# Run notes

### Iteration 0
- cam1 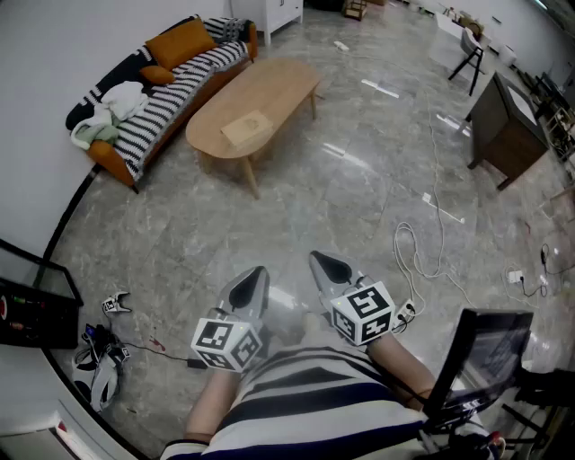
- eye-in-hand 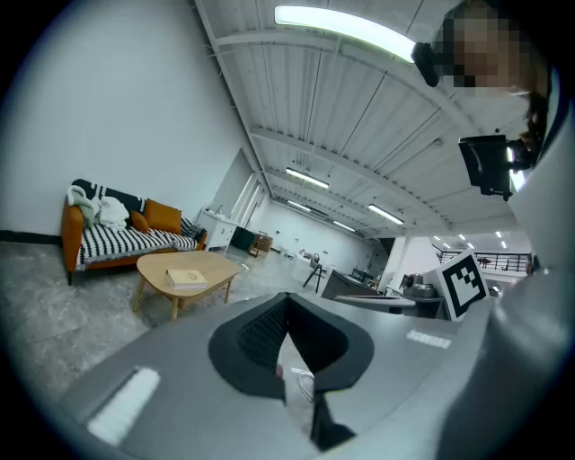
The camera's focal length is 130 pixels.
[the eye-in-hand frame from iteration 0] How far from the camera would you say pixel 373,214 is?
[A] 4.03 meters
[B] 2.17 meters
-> A

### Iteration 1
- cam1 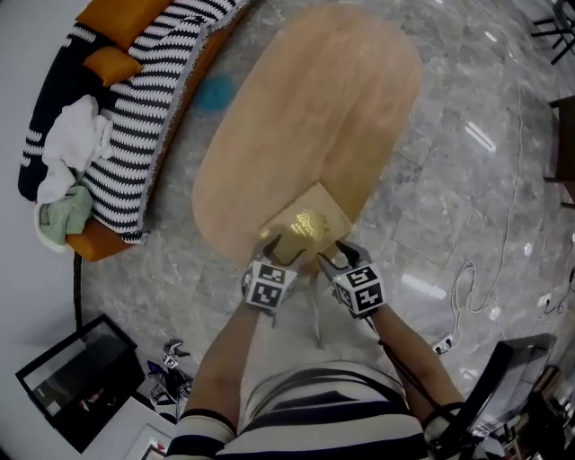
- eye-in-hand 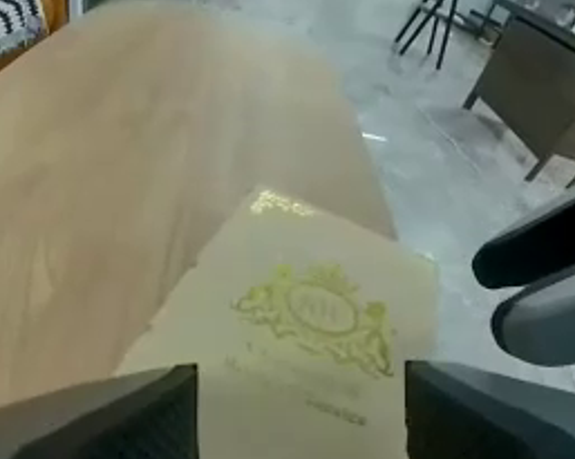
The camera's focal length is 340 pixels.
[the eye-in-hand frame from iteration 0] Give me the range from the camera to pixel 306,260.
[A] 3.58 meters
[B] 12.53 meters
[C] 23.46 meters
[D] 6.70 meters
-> A
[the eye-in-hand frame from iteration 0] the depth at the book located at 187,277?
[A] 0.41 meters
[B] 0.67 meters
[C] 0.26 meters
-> B
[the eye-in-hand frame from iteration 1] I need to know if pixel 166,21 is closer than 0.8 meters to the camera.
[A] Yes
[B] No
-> A
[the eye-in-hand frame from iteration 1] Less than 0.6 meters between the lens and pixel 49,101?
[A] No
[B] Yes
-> B
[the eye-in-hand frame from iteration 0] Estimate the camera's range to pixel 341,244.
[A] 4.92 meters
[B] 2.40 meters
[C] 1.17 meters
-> A
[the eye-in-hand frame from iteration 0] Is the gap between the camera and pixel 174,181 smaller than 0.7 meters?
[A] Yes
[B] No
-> B
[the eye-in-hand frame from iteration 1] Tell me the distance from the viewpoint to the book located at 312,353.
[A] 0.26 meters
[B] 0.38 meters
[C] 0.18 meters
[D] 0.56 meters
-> C
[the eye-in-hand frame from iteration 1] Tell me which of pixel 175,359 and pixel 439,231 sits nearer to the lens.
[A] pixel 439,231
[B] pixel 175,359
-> B
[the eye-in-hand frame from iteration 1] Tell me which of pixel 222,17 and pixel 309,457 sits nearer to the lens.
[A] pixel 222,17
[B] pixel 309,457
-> B
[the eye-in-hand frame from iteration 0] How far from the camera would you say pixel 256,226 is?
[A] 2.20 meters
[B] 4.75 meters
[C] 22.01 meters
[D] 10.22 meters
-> B
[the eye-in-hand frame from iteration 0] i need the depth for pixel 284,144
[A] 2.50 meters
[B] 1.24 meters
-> A
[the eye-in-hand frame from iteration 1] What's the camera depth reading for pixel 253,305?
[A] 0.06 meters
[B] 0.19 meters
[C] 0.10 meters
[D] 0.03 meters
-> B
